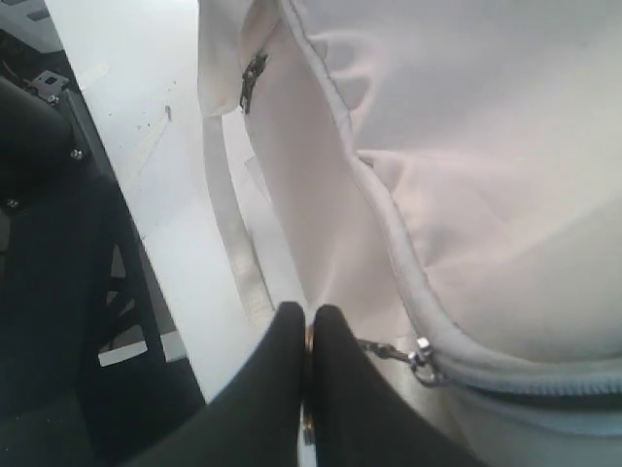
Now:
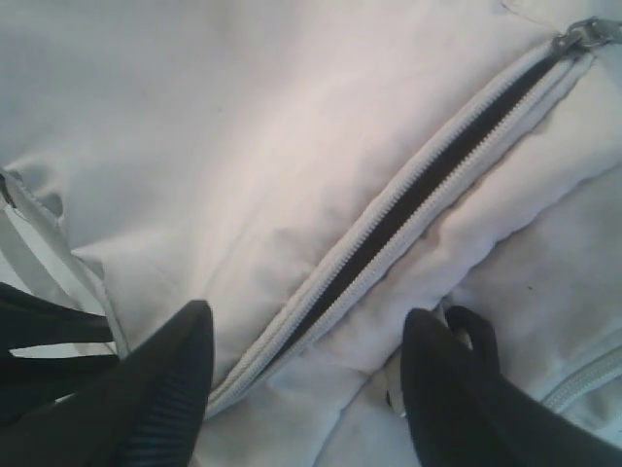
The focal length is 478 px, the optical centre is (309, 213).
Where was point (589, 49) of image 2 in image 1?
out of view
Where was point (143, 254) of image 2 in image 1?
[455, 182]
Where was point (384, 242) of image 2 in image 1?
out of view
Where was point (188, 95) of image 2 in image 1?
[547, 28]
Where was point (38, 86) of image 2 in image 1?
out of view
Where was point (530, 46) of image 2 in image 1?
out of view
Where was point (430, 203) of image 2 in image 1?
out of view
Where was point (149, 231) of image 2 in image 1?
[465, 159]
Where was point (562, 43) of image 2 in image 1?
out of view
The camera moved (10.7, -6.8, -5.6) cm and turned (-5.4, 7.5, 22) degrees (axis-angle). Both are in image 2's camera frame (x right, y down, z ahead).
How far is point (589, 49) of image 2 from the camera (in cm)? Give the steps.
Match in image 1: out of view, so can't triangulate
Estimated depth ≈ 14.8 cm
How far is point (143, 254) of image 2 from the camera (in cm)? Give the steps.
Match in image 1: (455, 182)
Lens distortion: small
With the camera's turn undone = (455, 182) rotated by (5.4, -7.5, -22) degrees = (362, 99)
Disparity in x = 362 - 143 = 219 px
Pixels from centre = 362 - 309 = 53 px
Depth = (focal length · move right - pixels from centre · move ahead) / disparity = (478 · 10.7 - 53 · (-5.6)) / 219 = (5114.6 - (-296.8)) / 219 = 5411.4 / 219 = 24.7 cm
